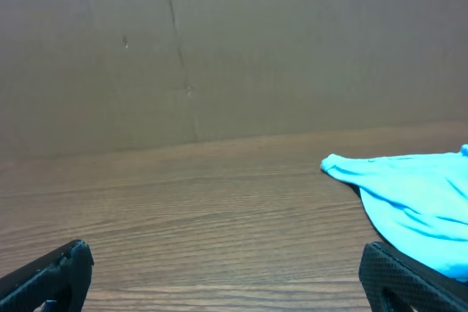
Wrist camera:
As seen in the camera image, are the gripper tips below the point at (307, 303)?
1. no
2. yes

1

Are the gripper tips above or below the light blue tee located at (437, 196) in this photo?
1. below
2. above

1

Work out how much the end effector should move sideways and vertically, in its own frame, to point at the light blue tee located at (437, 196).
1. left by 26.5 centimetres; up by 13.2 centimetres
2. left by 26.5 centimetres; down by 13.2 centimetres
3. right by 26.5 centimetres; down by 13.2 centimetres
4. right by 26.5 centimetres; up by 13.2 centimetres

3

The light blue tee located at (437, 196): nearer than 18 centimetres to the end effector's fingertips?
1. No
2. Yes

1

